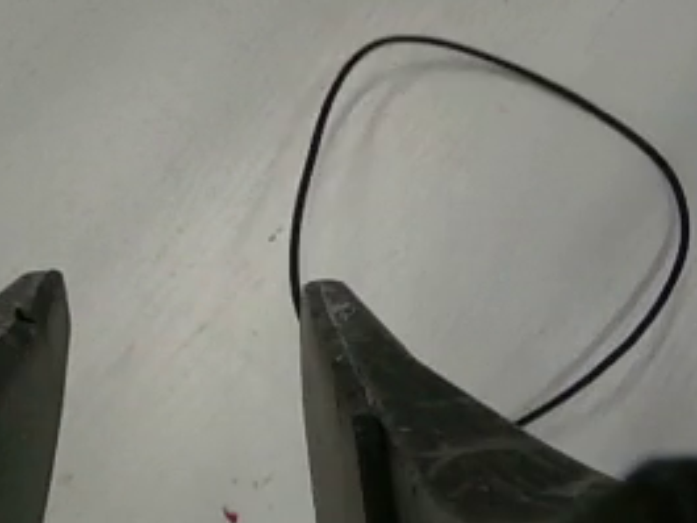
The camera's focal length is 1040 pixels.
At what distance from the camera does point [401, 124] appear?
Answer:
328 millimeters
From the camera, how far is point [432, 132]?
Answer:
328 millimeters
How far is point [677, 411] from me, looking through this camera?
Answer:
315 millimeters
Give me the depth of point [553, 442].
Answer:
311 millimeters
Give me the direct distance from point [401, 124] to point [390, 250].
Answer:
41 millimeters
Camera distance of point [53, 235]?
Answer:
312 millimeters
